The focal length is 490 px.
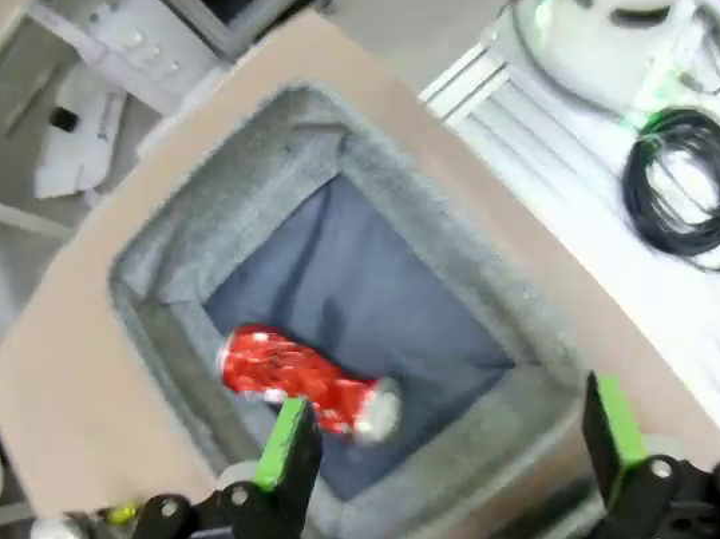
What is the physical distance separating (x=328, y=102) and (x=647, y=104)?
0.339 meters

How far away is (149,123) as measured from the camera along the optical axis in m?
1.608

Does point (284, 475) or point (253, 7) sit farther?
point (253, 7)

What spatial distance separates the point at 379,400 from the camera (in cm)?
29.6

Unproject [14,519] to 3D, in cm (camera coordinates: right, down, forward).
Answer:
(-100.9, 72.8, 101.7)

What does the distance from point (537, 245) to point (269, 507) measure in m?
0.296

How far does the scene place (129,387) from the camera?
41.1 cm

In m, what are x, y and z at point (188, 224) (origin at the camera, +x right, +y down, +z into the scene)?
(-0.134, -0.035, 0.360)

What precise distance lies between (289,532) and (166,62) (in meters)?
1.610

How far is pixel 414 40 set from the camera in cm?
135.9

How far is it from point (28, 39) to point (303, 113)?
8.645 feet

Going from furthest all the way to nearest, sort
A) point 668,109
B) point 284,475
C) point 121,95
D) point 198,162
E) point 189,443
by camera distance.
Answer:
point 121,95 → point 668,109 → point 198,162 → point 189,443 → point 284,475

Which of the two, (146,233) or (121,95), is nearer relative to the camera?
(146,233)

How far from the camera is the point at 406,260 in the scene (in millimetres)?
350

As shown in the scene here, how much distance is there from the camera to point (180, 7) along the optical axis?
3.964 feet

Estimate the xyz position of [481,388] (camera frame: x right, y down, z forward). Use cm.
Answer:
(8.3, 8.1, 31.8)

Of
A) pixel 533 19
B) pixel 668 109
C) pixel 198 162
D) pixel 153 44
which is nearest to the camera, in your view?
pixel 198 162

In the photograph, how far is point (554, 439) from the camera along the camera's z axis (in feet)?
0.759

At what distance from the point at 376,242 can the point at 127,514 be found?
0.332 meters

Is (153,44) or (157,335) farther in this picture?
(153,44)

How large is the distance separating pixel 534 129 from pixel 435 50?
3.231 feet

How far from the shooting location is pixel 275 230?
15.13 inches

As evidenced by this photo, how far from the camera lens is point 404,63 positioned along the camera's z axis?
135.5cm
